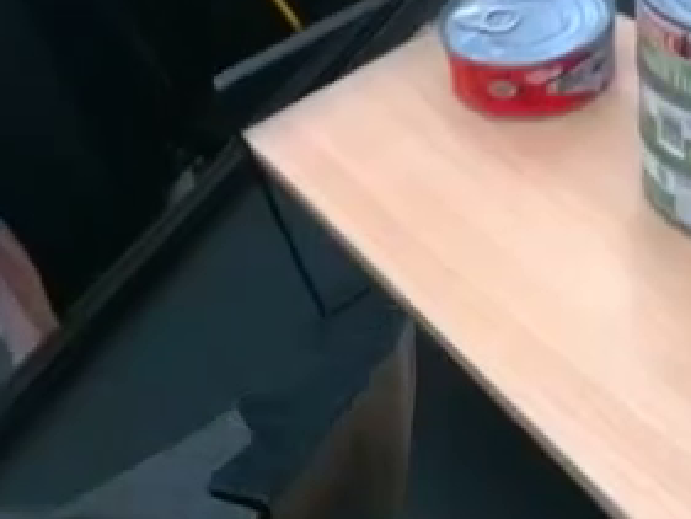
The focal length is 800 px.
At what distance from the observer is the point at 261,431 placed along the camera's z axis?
74mm

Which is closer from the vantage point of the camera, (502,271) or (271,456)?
(271,456)

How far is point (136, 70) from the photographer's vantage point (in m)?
1.95

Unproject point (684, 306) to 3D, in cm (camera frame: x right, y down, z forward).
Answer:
(12.1, 1.7, 27.1)

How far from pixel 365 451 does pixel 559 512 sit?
1.099ft

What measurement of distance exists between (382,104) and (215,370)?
8.31 inches

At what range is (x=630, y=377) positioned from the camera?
0.851 ft

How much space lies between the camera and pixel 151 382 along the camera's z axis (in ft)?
1.74

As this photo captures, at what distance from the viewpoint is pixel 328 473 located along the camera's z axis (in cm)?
7.6

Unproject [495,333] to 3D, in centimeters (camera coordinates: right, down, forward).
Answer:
(5.5, 2.7, 29.0)

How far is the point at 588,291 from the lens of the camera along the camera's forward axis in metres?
0.29

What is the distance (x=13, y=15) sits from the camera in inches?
59.51

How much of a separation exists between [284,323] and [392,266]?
8.40 inches

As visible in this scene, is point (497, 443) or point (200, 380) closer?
point (497, 443)

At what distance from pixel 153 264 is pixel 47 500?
169mm

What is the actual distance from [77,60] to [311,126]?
4.701ft

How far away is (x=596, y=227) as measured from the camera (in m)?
0.31

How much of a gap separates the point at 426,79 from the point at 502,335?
0.17 m

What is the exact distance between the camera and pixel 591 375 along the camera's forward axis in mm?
265

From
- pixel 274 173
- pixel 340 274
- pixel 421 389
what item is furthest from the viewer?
pixel 340 274

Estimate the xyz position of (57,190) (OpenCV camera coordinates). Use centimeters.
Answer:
(-50.9, -12.7, 155.0)

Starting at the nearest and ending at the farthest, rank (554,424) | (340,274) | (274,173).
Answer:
(554,424), (274,173), (340,274)

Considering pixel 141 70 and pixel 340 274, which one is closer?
pixel 340 274
